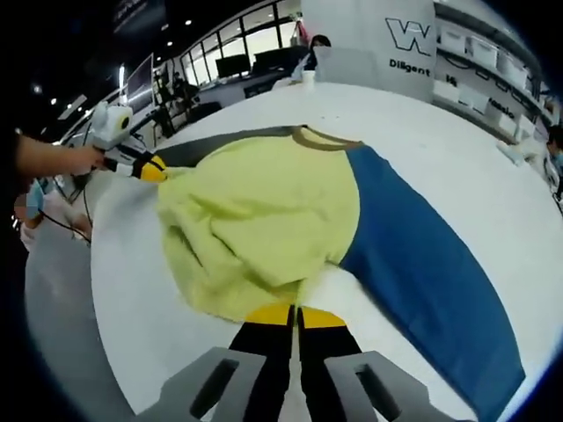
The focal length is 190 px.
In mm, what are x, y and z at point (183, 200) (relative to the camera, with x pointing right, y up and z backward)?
(-146, 26, -221)

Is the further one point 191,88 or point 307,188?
point 191,88

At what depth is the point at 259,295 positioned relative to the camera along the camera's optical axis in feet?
0.46

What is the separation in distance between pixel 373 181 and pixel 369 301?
0.481 feet

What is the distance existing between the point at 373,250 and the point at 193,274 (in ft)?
0.55

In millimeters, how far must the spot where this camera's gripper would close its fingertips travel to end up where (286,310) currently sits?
37

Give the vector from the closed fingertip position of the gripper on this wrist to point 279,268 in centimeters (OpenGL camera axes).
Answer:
(-2.1, 1.7, -1.6)

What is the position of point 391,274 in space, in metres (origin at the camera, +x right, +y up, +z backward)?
(0.085, -0.046, -0.137)

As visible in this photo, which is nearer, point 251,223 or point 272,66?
point 251,223

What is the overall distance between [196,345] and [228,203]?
0.15m

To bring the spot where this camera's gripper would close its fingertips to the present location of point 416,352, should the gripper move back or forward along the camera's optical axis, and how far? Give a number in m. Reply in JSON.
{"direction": "back", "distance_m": 0.035}

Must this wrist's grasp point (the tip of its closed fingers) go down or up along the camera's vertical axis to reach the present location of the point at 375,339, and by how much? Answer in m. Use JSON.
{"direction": "down", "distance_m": 0.036}

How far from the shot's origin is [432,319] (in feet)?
0.34

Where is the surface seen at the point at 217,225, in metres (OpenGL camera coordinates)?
(-0.078, -0.006, -0.186)

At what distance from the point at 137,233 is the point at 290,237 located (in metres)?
0.25

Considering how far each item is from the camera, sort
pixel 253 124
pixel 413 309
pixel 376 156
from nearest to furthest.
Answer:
pixel 413 309, pixel 376 156, pixel 253 124

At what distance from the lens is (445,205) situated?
0.592 ft

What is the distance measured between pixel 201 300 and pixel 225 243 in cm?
5.9

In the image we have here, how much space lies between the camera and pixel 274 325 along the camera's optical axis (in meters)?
0.08

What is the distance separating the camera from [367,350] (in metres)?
0.10

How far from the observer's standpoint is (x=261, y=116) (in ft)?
1.48

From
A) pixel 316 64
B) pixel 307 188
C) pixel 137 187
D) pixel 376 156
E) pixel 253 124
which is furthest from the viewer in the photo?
pixel 316 64

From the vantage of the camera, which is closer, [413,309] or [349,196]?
[413,309]

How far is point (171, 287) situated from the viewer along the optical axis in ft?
0.52

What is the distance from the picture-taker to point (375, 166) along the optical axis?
9.17 inches

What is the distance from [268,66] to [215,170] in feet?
9.33

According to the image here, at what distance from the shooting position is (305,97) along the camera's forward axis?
0.56 m
